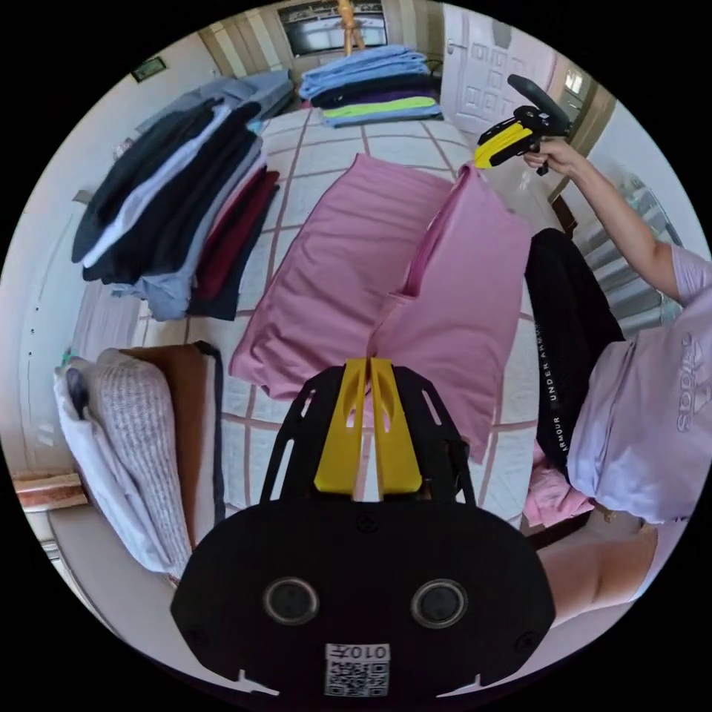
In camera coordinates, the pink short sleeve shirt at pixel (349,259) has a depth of 33.7 cm.
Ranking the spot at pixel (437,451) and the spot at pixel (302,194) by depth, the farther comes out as the spot at pixel (302,194).
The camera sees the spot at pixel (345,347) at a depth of 32.4 cm.
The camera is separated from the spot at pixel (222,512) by 30.6 cm.
